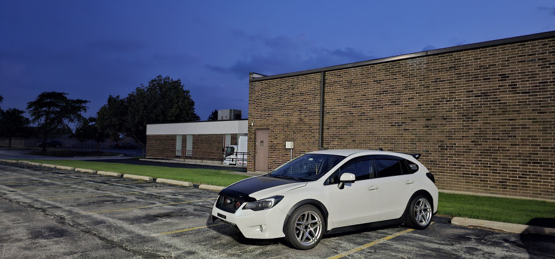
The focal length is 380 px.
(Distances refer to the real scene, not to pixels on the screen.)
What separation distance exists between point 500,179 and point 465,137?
1712 mm

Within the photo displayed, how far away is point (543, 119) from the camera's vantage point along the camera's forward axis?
11.4 meters

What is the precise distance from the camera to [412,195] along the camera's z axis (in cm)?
705

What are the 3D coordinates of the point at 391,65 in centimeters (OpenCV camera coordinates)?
(453, -255, 1491)

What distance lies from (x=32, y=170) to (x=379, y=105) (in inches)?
722

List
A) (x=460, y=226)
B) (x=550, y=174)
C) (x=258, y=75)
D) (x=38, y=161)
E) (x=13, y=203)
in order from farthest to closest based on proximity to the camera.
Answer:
(x=38, y=161) → (x=258, y=75) → (x=550, y=174) → (x=13, y=203) → (x=460, y=226)

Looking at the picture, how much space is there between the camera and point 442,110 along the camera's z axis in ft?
43.9

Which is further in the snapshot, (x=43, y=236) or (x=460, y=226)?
(x=460, y=226)

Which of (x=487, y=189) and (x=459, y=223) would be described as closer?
(x=459, y=223)

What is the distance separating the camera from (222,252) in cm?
534

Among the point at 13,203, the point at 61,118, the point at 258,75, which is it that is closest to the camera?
the point at 13,203

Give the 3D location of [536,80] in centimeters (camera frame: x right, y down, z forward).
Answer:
(797, -151, 1158)

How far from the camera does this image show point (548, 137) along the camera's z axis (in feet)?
36.9

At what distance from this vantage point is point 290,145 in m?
18.1

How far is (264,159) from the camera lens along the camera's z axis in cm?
1994

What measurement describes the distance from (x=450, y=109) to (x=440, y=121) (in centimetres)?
54

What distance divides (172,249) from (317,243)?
2163mm

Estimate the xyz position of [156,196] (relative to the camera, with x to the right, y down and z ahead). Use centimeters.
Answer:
(-349, 194, 1086)

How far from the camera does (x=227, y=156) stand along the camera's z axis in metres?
33.8

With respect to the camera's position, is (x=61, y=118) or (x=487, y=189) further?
(x=61, y=118)

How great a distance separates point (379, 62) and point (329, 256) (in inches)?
450

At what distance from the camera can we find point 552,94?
1130 cm

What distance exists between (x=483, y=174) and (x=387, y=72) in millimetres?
5155
